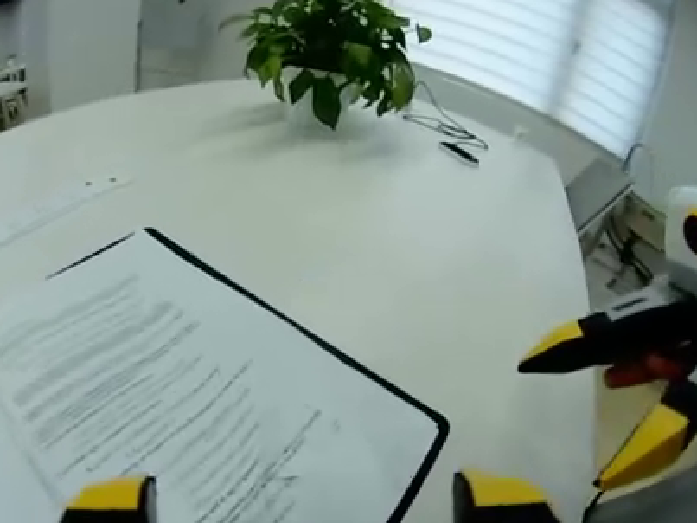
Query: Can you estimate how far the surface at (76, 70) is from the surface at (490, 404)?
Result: around 289.2 cm
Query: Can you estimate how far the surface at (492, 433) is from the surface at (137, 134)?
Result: around 68.3 cm
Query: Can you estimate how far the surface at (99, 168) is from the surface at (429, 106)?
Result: around 138.7 cm
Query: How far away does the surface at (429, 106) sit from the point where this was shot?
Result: around 148.2 cm
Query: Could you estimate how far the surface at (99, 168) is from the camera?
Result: around 42.0 cm
